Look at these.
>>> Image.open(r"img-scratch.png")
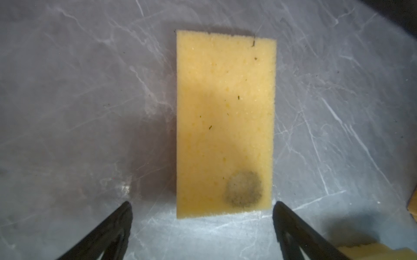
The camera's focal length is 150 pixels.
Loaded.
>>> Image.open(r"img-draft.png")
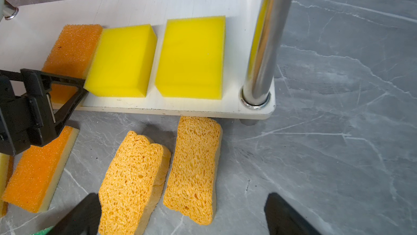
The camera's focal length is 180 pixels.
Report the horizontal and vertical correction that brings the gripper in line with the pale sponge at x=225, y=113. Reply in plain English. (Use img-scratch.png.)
Roughly 16 millimetres to the right and 52 millimetres up.

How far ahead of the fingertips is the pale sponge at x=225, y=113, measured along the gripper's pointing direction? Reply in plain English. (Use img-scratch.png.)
About 30 millimetres.

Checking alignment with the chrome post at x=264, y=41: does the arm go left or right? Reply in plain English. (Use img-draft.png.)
Right, I think.

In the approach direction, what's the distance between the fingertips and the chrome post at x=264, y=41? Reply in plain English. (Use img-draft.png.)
About 47 millimetres, forward only.

